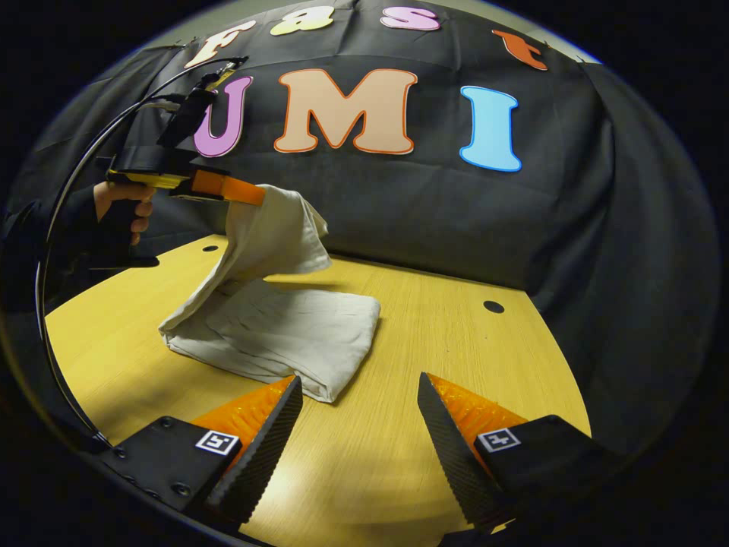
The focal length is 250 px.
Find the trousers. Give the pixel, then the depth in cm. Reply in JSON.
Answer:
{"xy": [276, 327], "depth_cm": 35.5}

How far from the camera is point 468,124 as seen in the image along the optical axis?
1.345 feet

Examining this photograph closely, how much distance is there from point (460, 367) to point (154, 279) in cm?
75.2

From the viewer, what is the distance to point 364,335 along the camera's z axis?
1.162ft

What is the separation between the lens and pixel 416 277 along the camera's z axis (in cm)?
63.2

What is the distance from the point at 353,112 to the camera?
1.510 ft

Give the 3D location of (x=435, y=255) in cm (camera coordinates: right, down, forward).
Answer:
(18.9, -5.4, 62.2)

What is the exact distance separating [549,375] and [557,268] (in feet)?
1.104

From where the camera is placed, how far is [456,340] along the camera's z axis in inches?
15.81

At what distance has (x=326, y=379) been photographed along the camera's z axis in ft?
0.868

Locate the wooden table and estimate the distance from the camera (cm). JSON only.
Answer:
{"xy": [449, 334], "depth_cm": 41.7}

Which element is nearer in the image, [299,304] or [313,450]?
[313,450]

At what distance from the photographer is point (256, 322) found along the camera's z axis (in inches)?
14.00

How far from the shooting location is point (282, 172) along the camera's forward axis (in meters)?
0.592

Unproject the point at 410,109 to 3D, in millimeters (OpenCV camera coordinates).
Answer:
(107, -427, 427)

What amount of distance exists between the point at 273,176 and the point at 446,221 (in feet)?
1.613

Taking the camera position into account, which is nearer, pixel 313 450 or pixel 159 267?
pixel 313 450

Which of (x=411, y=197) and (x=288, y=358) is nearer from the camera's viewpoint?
(x=288, y=358)

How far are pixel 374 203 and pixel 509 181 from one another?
34.3 centimetres
